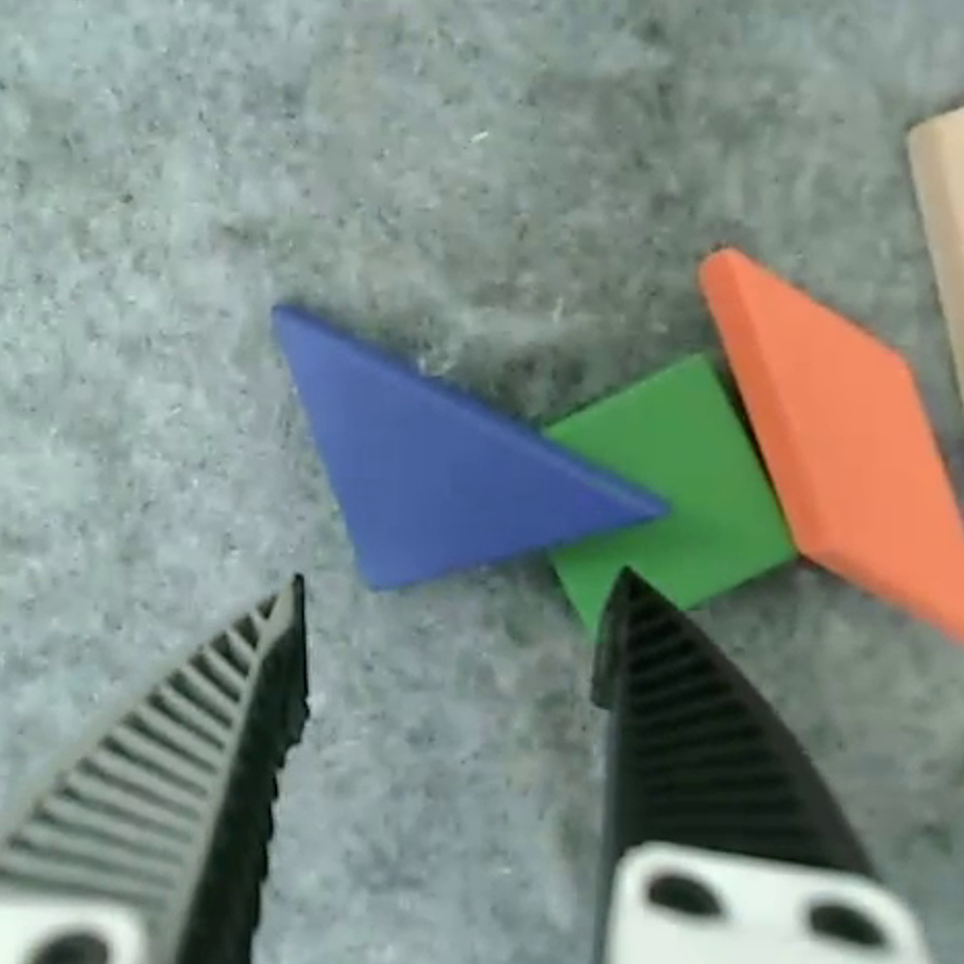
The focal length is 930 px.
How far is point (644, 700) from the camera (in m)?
0.10
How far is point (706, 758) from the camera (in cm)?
9.4
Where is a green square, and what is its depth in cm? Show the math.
Pixel: (679, 509)
Endpoints: (610, 396), (695, 607)
Apparent size = √((695 - 610)² + (607 - 396)²) = 227 px
Real size ≈ 3.6 cm
Distance from the camera = focal length × real size / apparent size = 930 × 3.6 / 227 = 14.7 cm
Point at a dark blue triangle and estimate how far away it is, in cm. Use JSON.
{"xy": [431, 466], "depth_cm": 14.1}
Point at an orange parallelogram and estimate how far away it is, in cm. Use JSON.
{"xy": [845, 466], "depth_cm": 13.9}
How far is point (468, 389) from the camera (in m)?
0.15
